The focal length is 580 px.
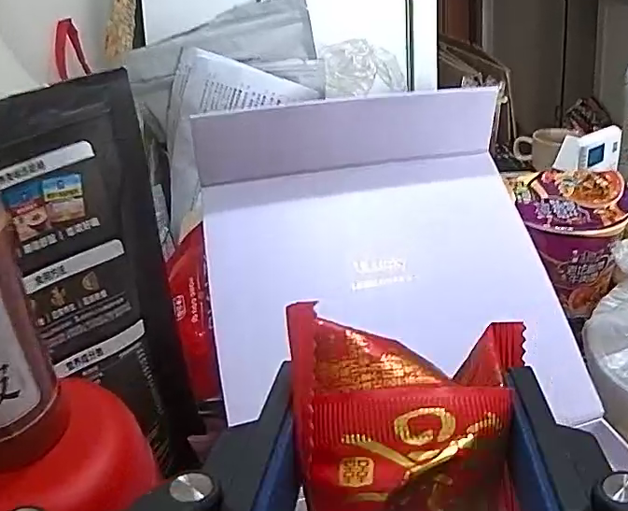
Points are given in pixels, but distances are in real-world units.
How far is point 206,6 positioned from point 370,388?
902 millimetres

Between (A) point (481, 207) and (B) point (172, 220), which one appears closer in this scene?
(A) point (481, 207)

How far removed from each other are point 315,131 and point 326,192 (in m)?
0.044

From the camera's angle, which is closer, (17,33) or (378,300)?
(378,300)

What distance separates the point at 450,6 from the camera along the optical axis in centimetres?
357.8

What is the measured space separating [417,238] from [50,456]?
268mm

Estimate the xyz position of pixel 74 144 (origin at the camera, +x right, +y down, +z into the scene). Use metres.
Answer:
(-0.127, -0.056, 0.278)

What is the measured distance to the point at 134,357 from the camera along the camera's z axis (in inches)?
12.33

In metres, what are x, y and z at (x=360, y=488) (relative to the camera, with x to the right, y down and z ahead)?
(0.007, 0.041, 0.094)

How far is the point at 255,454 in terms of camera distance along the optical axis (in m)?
0.090

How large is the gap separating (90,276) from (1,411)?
0.379ft

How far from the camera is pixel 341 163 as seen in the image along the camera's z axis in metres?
0.413

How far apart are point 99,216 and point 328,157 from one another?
0.589ft

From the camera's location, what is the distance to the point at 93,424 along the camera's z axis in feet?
0.727

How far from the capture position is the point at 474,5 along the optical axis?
11.541ft

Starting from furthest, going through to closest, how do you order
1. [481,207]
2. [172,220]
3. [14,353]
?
[172,220] → [481,207] → [14,353]

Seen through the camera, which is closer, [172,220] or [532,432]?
[532,432]

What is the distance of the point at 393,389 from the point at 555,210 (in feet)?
1.428

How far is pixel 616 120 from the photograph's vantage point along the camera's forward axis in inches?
83.87

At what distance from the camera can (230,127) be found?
0.381 m

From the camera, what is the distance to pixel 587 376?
1.070ft

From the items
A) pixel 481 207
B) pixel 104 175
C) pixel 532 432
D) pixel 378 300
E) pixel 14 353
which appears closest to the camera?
pixel 532 432

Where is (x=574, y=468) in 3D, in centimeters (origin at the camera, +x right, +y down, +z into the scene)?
(4.0, 3.4, 7.9)
